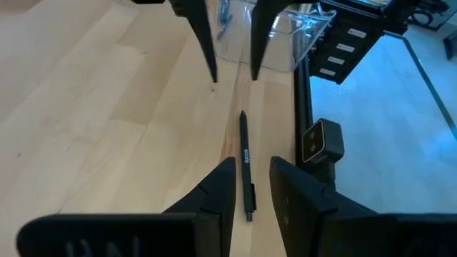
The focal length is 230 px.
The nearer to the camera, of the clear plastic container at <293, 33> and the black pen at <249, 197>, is the black pen.
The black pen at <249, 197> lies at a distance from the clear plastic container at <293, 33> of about 10.5 inches.
